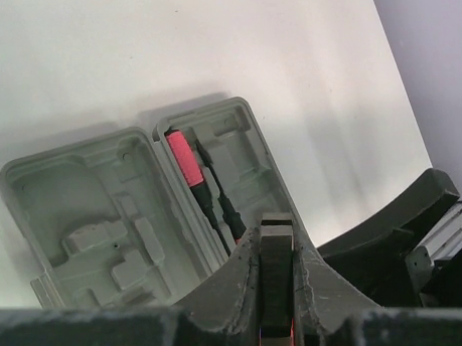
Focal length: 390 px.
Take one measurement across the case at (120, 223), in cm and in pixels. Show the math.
Physical span ≈ 24.9 cm
Edge pixels: (33, 249), (280, 178)
Span in pixels = √((280 − 33)² + (249 − 178)²) = 257 px
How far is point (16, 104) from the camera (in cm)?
30.3
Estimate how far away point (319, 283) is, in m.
0.09
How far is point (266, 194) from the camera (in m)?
0.44
